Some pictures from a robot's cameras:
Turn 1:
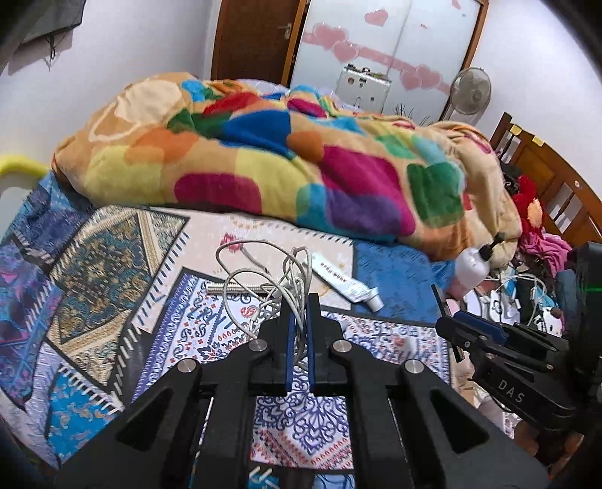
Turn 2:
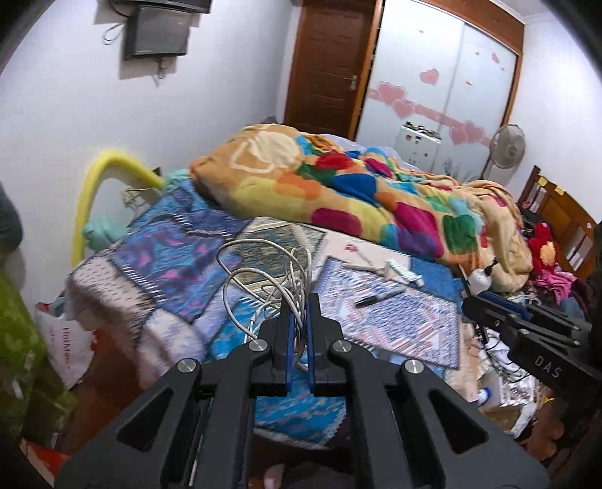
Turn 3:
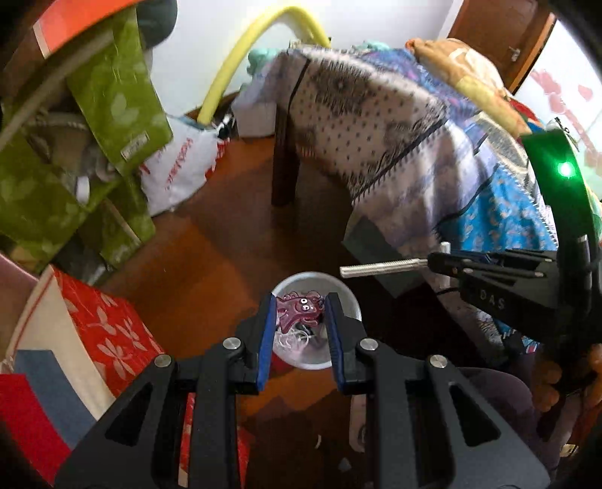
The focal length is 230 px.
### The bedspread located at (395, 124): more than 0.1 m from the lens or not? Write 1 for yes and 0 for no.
1

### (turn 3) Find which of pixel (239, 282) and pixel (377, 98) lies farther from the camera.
Pixel (239, 282).

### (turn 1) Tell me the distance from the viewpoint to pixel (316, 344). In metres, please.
0.079 m.

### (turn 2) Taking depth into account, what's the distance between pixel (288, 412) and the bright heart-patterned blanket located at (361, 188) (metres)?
0.605 m.

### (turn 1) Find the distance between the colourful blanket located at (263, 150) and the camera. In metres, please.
0.357 m.

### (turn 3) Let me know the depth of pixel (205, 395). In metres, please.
0.053 m.

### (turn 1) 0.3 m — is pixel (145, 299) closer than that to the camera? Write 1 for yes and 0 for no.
1

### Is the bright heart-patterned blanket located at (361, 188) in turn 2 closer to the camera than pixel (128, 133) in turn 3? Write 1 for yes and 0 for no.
0

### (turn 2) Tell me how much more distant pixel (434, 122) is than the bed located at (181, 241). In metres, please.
1.257 m.

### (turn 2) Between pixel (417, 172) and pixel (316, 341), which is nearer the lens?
Pixel (316, 341).

